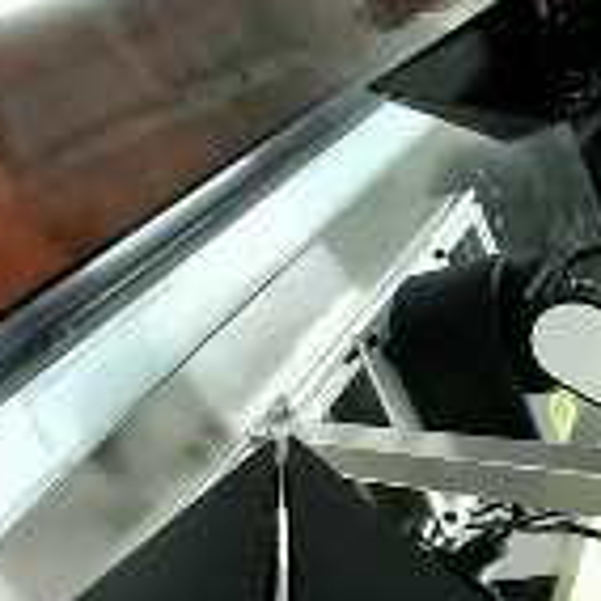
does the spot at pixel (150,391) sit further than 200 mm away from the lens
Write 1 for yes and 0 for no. 1
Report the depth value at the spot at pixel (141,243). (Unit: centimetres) Depth: 48.6 cm.
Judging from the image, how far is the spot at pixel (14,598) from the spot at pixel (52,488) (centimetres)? Around 4.7 cm.
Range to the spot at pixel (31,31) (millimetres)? About 449 mm.
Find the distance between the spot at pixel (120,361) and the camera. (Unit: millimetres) Estimated at 458 mm.
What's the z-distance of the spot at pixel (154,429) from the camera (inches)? I'd estimate 18.4 in.
